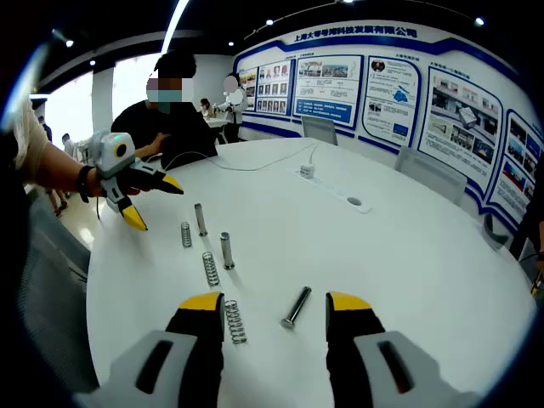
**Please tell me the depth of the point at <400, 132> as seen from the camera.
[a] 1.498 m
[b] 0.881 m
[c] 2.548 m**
[a]

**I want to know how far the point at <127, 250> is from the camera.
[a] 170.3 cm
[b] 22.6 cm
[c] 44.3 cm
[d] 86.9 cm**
[b]

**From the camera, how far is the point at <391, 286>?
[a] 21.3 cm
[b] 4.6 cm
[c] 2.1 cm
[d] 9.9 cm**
[a]

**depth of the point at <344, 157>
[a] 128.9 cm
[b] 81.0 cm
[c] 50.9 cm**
[b]

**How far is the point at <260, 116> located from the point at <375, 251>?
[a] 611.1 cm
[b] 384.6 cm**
[b]

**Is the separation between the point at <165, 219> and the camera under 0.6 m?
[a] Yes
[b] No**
[a]

